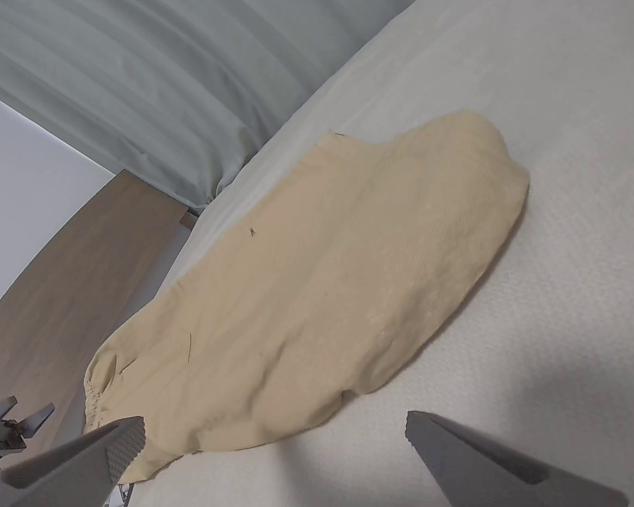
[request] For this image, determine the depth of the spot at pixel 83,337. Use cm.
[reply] Looks like 71.7 centimeters.
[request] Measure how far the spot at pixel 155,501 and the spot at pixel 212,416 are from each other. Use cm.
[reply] Around 14.3 centimeters.
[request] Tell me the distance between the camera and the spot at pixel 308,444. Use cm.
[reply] About 10.9 centimeters.
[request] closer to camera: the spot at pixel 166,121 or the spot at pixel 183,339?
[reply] Closer: the spot at pixel 183,339
